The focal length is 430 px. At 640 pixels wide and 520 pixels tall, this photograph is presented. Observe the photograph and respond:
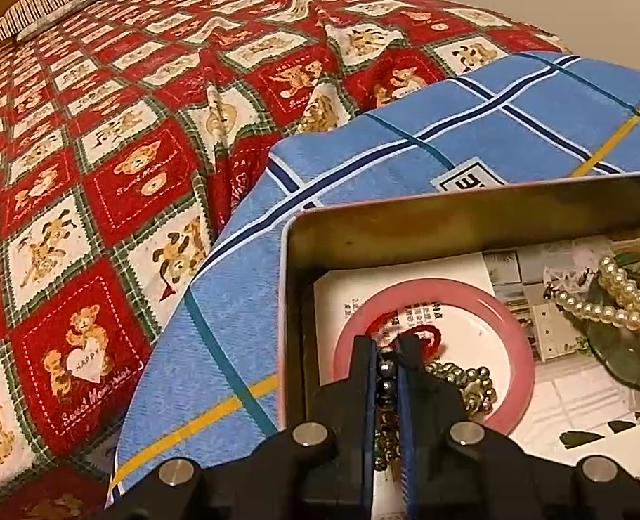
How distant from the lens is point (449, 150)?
9.11 inches

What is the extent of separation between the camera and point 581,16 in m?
0.938

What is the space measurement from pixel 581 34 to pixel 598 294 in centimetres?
124.6

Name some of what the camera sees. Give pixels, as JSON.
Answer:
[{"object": "green bangle", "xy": [622, 350]}]

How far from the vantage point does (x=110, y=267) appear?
25.4 cm

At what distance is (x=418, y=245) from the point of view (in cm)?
18.5

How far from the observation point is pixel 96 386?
0.216m

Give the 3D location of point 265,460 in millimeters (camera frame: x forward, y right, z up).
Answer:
(74, -11, -37)

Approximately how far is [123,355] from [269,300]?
101 mm

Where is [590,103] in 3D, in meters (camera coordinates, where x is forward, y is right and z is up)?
(0.245, 0.187, 0.109)

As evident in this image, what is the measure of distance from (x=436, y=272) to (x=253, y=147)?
168mm

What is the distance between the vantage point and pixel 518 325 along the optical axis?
0.160 m

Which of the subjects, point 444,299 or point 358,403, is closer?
point 358,403

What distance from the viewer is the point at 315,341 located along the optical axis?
17.2 centimetres

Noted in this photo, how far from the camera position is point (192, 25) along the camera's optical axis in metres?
0.592

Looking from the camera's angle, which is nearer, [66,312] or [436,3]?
[66,312]

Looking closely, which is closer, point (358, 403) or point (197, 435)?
point (358, 403)

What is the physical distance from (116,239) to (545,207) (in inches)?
9.98
